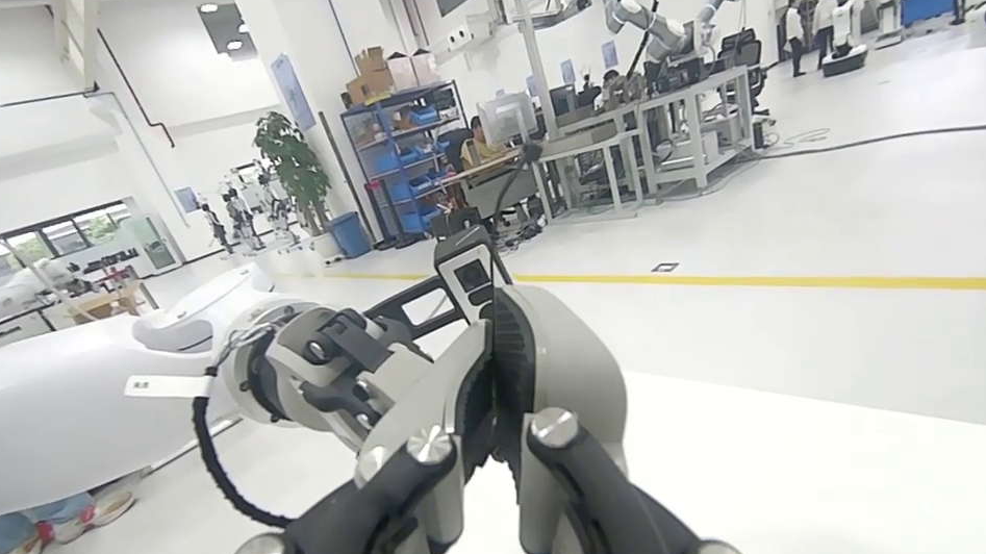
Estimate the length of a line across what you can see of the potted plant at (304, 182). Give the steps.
Real span ≈ 129.7 cm
Edge pixels: (263, 115), (328, 221)
Span in the image = √((328 - 263)² + (221 - 115)²) = 124 px
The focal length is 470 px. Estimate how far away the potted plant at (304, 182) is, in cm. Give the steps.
Depth = focal length × real span / span in the image = 470 × 129.7 / 124 = 491.6 cm
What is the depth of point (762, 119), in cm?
403.9
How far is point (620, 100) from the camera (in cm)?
383.9
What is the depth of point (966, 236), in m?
1.98
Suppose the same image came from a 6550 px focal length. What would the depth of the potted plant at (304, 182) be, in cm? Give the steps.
Depth = focal length × real span / span in the image = 6550 × 129.7 / 124 = 6851.1 cm
